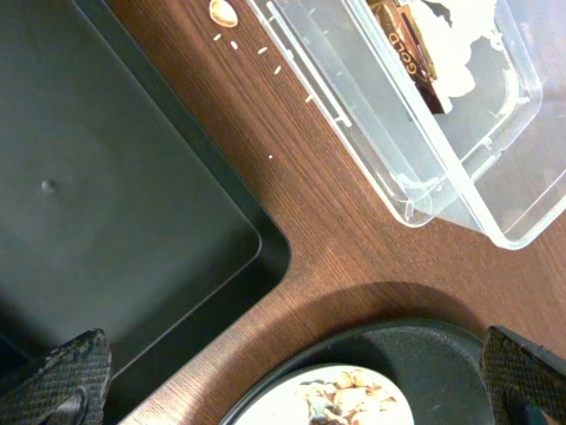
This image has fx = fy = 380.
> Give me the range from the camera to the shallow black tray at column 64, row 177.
about 24.4 cm
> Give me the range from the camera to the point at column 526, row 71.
about 33.3 cm
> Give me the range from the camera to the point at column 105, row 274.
about 25.9 cm
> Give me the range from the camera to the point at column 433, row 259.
about 34.7 cm
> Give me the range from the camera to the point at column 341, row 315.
about 32.4 cm
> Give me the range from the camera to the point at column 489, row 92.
about 33.3 cm
